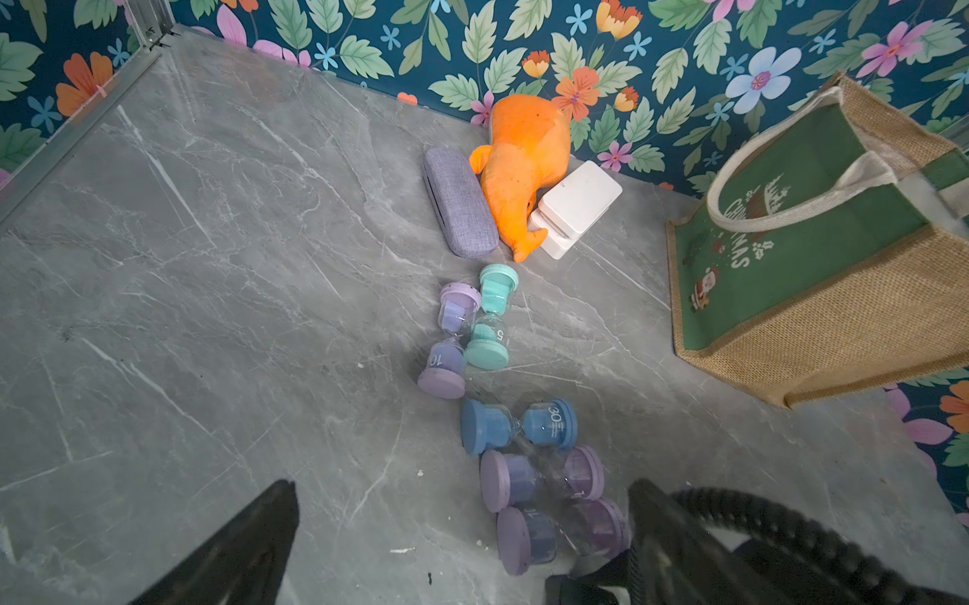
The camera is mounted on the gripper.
Q: Sideways distance, fingertips to the teal hourglass at pixel <492, 319> (centimetres)?
A: right 2.7
Q: What is the forward (approach-axis) distance from the jaw tips to the teal hourglass at pixel <492, 319> (centimetres)? Digits only.
A: 26.8
